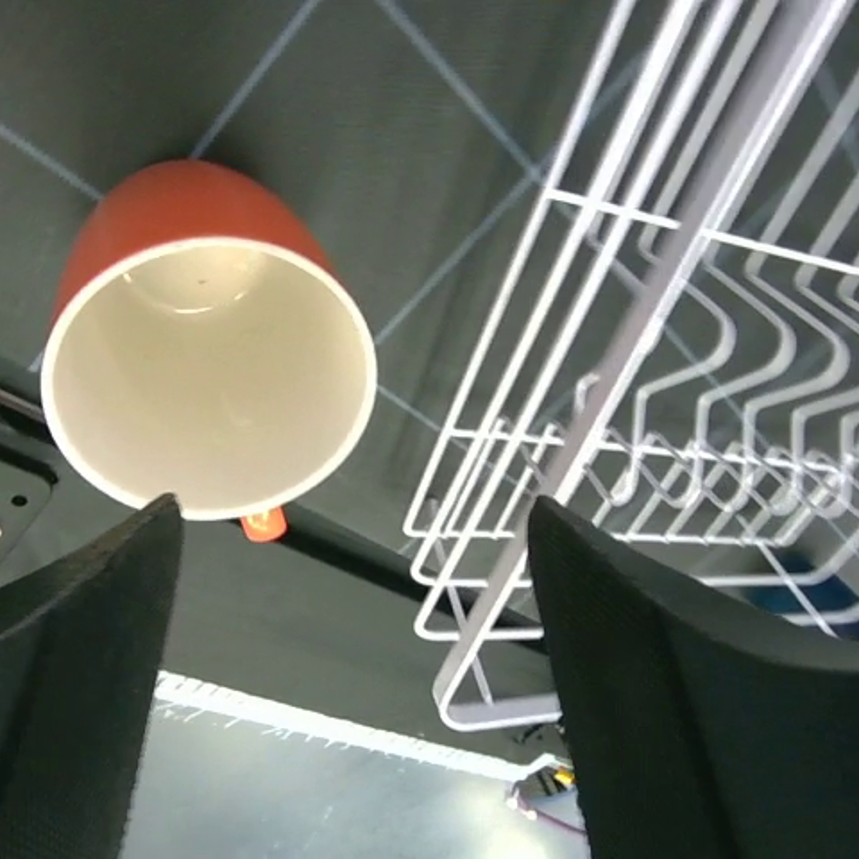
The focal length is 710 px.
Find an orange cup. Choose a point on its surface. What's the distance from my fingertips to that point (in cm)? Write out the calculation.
Where the fingertips would meet: pixel (352, 519), depth: about 14.9 cm
Orange cup: pixel (210, 362), depth: about 23.7 cm
Forward = object depth - fingertip depth = 23.7 - 14.9 = 8.8 cm
Right of the fingertips: about -5.0 cm
Down from the fingertips: about -4.2 cm
Straight-line distance = sqrt(forward^2 + right^2 + down^2) = sqrt(8.8^2 + (-5.0)^2 + (-4.2)^2) = 11.0 cm
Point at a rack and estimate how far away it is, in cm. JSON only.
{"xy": [702, 365], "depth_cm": 36.4}
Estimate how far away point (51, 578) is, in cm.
10.1
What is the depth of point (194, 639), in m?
0.374
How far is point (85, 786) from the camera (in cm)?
9.7
